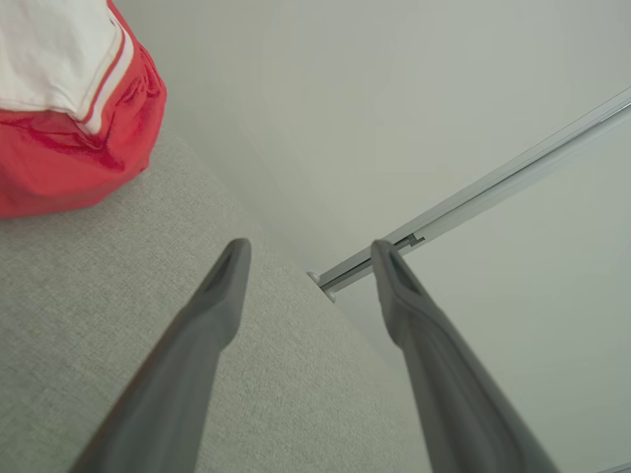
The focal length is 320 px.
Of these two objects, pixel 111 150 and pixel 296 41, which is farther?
pixel 296 41

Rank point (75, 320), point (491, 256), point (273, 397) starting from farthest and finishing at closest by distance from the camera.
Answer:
point (491, 256) → point (273, 397) → point (75, 320)

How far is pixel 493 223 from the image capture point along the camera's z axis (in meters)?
0.69

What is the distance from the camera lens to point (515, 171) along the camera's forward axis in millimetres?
645

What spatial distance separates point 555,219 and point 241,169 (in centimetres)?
68.7

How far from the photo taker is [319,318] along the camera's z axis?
0.42 m

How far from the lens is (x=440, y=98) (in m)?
0.60

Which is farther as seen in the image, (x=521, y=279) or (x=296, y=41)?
(x=521, y=279)

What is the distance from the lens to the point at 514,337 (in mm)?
818

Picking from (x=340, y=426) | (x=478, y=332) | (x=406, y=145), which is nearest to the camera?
(x=340, y=426)

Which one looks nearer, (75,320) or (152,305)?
(75,320)

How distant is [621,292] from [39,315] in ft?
3.40

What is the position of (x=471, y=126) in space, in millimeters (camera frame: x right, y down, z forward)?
(305, -215, 614)

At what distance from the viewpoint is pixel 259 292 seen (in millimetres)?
339

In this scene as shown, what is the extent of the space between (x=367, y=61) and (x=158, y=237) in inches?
19.97

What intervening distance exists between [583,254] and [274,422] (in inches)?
30.77

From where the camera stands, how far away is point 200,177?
0.38 meters

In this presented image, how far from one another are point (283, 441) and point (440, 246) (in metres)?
0.59

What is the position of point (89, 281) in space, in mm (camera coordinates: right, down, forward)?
(-141, 28, 201)

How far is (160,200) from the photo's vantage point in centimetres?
29.5

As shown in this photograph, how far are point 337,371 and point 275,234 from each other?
0.43 m

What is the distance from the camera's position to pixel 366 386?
415 millimetres

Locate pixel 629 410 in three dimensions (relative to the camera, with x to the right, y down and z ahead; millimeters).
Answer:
(914, 508, 884)
